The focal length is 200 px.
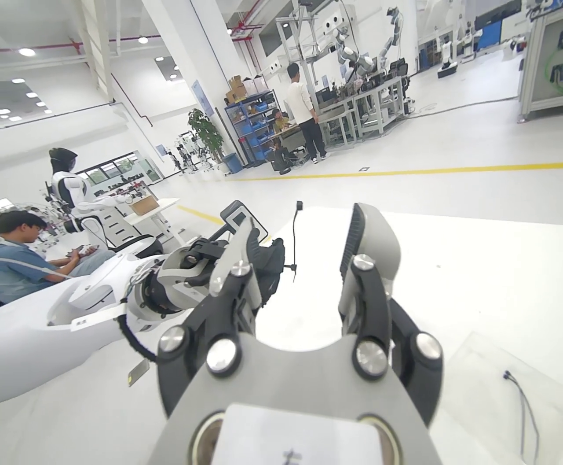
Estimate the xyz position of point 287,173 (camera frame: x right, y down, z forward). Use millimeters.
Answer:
(-210, -876, 3900)

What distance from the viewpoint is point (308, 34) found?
4.061 meters

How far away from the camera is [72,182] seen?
1.985m

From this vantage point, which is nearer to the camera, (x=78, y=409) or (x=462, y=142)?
(x=78, y=409)

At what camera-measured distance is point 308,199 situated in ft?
8.560

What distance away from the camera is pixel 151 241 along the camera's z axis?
8.347ft

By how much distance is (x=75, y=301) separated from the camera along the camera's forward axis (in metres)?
0.229

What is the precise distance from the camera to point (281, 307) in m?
0.468

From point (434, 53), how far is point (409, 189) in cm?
551.6

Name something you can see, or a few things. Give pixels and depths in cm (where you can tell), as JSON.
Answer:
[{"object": "white table", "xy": [461, 263], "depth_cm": 40.0}, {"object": "black zip tie", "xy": [294, 233]}]

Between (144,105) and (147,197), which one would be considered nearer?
(147,197)

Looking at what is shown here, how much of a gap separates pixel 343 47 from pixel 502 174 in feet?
9.868

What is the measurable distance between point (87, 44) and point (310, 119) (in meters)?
5.724

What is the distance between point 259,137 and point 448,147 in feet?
13.086

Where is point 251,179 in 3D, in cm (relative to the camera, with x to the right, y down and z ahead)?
(-105.9, -86.4, 445.6)

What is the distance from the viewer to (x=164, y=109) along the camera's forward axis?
5.816 meters

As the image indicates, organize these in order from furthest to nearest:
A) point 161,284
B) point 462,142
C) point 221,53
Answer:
point 221,53 > point 462,142 > point 161,284

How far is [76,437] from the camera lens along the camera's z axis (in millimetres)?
1039
